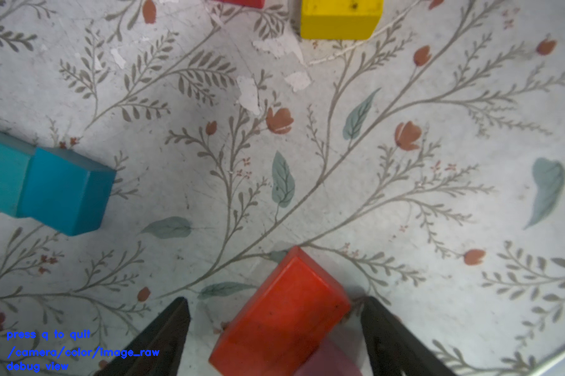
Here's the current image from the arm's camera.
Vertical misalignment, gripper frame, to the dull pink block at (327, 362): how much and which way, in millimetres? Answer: Estimate: 12 mm down.
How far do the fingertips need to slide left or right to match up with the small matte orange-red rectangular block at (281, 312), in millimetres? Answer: Approximately 3 mm to the right.
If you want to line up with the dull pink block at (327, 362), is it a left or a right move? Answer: The answer is right.
